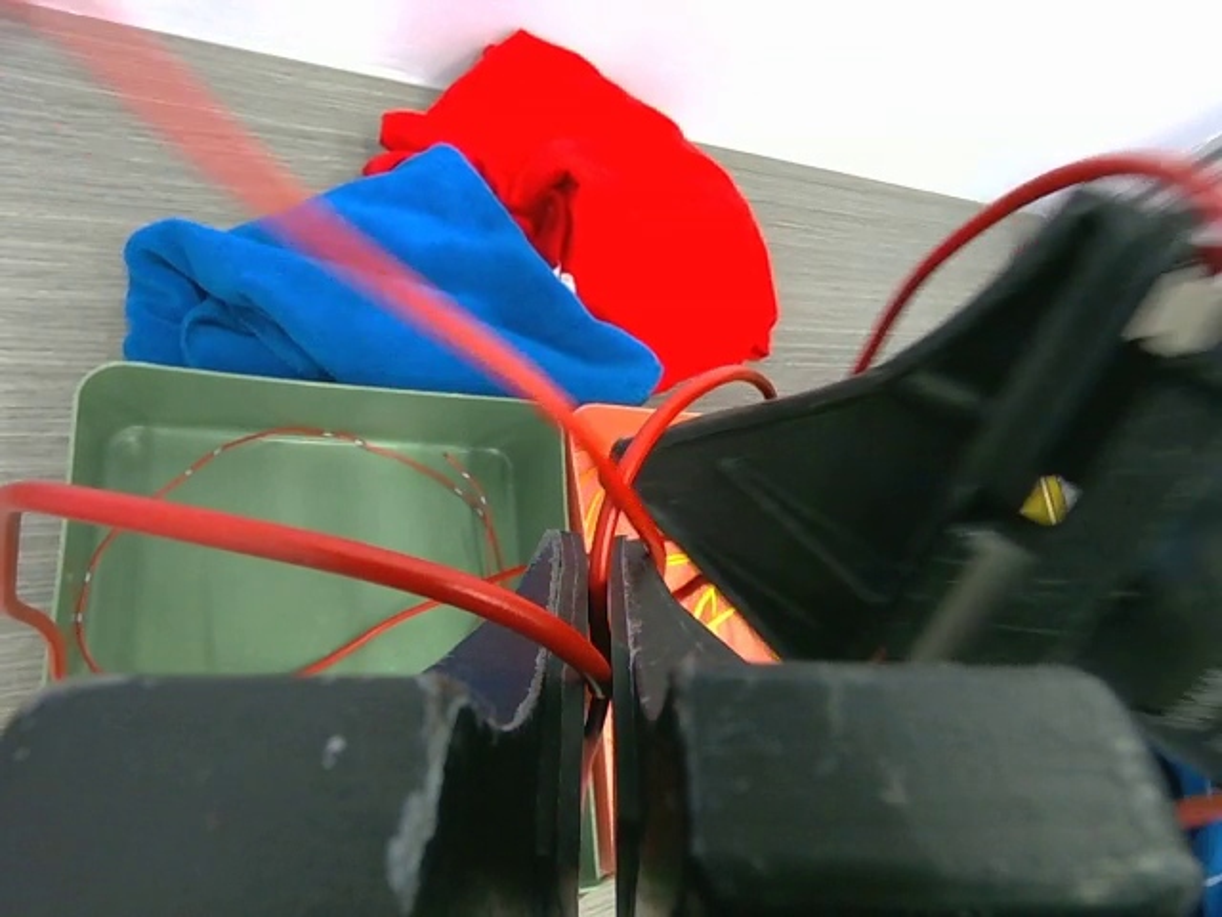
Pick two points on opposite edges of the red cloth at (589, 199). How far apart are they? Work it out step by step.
Real span ≈ 23.1 cm
Opposite edges: (445, 93), (770, 332)
Span in the image = √((770 − 445)² + (332 − 93)²) = 403 px
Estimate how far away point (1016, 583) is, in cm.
11.3
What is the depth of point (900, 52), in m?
0.469
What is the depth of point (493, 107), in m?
0.400
